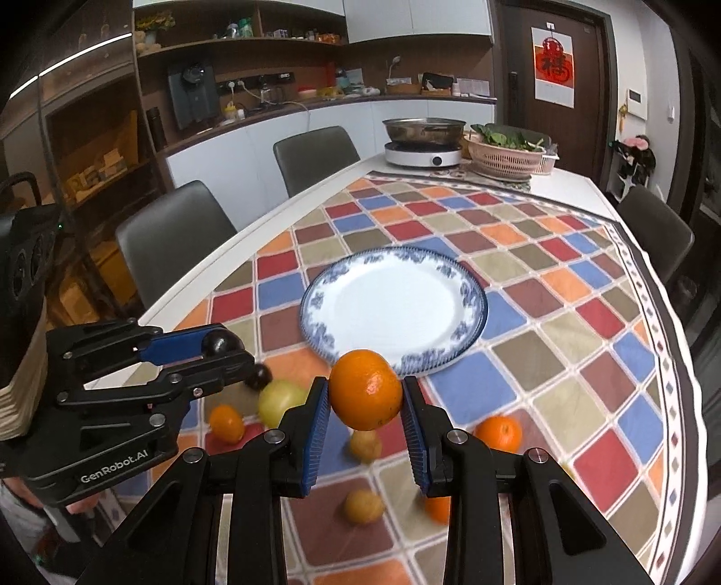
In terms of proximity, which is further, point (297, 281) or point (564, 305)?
point (297, 281)

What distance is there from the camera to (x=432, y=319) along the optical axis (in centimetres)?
30.5

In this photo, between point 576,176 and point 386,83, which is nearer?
point 576,176

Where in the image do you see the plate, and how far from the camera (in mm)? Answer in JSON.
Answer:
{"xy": [392, 306], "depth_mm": 329}

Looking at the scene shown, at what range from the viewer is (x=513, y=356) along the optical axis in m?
0.26

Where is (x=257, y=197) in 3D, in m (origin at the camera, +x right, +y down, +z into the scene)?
(-0.486, -0.508, 1.115)

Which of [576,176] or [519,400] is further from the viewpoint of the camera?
[576,176]

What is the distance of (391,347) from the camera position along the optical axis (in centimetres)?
28.4

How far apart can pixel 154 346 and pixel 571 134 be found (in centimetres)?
258.2

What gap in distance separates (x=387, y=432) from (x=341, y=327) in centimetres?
13.1

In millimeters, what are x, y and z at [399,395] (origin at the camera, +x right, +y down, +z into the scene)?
(14, 35, 108)

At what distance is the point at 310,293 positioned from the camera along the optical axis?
1.139 feet

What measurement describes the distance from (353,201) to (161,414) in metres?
0.59

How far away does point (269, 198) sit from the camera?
1179mm

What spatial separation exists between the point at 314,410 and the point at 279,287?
12.69 inches

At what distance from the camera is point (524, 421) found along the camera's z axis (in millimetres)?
206

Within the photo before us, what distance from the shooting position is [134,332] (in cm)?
12.6

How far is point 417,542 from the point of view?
0.15 metres
